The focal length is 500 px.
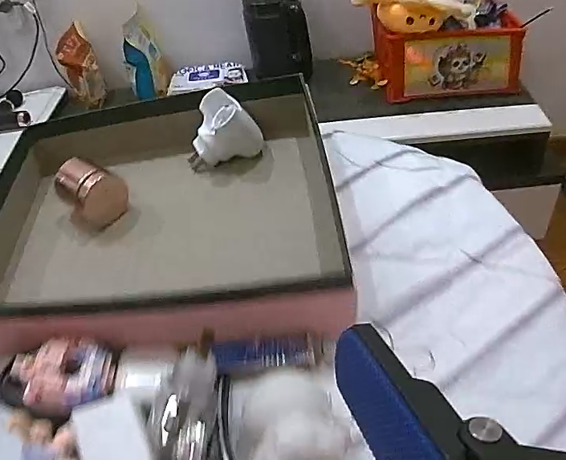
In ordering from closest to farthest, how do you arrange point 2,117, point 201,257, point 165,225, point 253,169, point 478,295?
point 478,295 < point 201,257 < point 165,225 < point 253,169 < point 2,117

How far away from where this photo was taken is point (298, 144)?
1.489 feet

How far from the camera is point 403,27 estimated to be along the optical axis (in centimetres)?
90.8

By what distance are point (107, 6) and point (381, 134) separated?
2.403 ft

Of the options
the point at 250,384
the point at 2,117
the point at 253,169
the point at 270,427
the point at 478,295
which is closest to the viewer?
the point at 270,427

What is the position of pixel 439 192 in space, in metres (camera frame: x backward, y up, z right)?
(-0.387, 0.028, 0.128)

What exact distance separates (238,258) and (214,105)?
0.497 feet

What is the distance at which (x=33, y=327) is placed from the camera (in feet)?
0.95

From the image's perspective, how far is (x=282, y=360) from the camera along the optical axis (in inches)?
11.53

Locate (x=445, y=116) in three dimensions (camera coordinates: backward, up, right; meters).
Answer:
(-0.997, 0.230, 0.353)

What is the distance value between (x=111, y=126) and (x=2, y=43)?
971 millimetres

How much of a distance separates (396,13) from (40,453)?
928mm

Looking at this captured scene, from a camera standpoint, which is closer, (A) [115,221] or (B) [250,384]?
(B) [250,384]

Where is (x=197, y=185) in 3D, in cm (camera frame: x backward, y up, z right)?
(-42.9, 3.9, -7.4)

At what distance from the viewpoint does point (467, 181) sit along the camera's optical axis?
394mm

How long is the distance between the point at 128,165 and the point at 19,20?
0.94 m

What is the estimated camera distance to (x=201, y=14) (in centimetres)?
112.4

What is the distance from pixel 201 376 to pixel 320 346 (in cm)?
9.0

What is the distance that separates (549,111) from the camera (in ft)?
4.41

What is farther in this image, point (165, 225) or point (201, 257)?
point (165, 225)

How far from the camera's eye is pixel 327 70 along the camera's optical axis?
1.18 metres

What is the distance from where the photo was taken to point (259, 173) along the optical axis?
0.43 m

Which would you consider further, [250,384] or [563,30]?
[563,30]
